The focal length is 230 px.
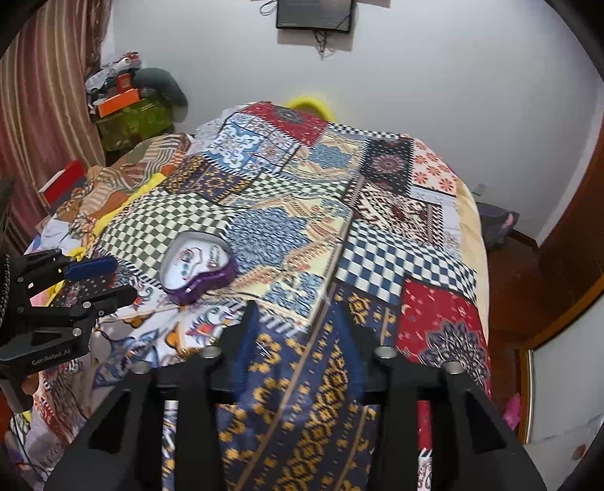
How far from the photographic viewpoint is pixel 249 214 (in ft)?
1.166

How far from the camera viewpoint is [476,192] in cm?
126.8

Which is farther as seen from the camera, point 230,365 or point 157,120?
point 157,120

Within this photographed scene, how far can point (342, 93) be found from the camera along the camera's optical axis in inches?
44.17

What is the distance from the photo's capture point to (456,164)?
119.5 cm

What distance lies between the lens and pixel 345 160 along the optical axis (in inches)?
24.40

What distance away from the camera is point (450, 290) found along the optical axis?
0.273 metres

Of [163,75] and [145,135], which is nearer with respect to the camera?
[163,75]

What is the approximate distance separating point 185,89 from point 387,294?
1.785 metres

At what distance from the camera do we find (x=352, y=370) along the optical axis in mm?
73

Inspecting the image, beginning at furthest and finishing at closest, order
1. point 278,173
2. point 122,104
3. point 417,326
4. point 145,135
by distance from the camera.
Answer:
point 145,135, point 122,104, point 278,173, point 417,326

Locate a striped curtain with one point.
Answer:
(39,112)

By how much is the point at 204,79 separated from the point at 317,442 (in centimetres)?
177.1

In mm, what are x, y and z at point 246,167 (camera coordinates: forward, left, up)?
(521, 130, 185)

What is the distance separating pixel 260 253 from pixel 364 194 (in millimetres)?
240

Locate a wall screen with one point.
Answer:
[315, 13]

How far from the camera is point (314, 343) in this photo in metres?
0.212

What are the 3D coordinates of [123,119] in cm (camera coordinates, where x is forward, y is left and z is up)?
(99.6, 111.4, 80.5)

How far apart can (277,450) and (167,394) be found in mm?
128
